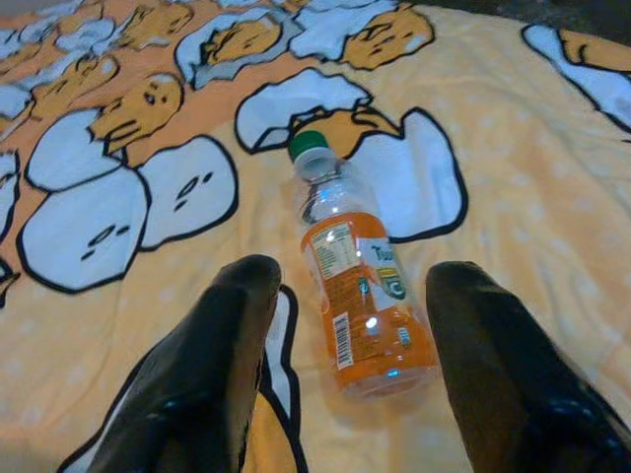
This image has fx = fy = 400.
Taking the camera as the origin, where is the bottle? Express it as x, y, z in cm along x right, y down, z forward.
Answer:
(3.1, 5.5, 19.7)
